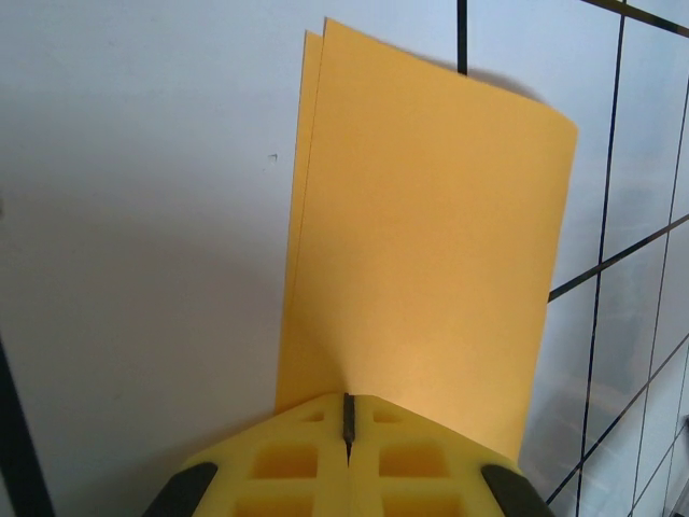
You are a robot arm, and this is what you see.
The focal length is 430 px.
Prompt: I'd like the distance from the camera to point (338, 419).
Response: 7.8 centimeters

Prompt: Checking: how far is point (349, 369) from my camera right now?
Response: 9.4 centimeters

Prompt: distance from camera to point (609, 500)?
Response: 25.5 centimeters

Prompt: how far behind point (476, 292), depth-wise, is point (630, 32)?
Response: 4.3 centimeters

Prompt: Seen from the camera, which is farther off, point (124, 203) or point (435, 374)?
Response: point (435, 374)

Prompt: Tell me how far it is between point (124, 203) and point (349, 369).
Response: 5.7 centimeters

